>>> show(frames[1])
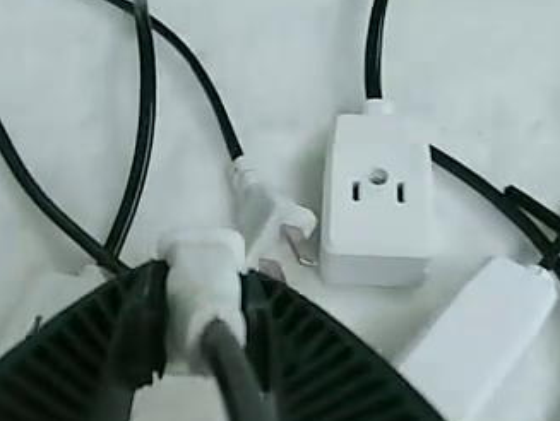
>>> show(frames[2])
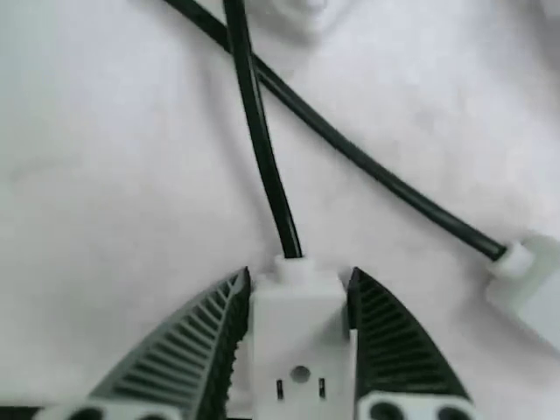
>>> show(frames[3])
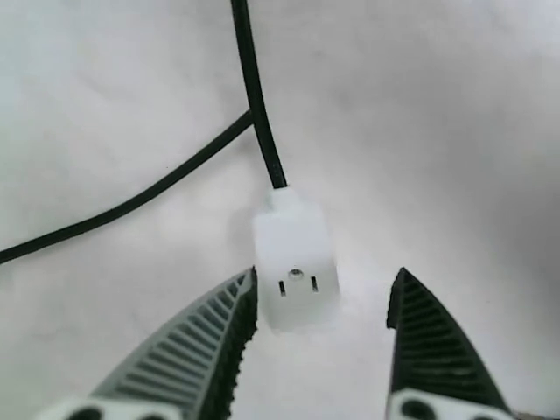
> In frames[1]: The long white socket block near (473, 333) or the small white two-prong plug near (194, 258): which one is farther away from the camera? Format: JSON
{"result": "long white socket block"}
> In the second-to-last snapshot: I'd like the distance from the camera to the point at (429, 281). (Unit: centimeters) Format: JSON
{"result_cm": 12}
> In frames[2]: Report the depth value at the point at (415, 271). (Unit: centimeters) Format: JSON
{"result_cm": 12}
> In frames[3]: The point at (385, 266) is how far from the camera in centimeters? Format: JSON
{"result_cm": 16}
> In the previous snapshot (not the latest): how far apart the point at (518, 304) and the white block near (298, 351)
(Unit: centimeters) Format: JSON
{"result_cm": 6}
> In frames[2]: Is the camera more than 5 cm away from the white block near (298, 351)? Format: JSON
{"result": true}
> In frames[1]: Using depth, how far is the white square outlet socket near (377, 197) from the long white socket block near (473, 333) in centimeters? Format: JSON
{"result_cm": 5}
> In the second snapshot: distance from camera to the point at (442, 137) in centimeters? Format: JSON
{"result_cm": 11}
